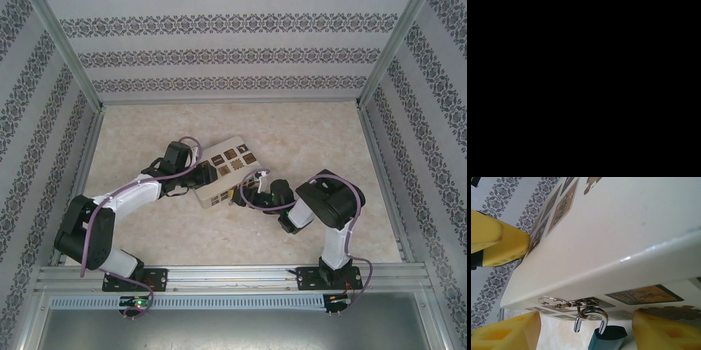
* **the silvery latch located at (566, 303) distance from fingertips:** 2.0 centimetres.
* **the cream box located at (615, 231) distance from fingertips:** 6.9 centimetres.
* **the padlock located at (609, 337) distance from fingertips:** 2.4 centimetres.
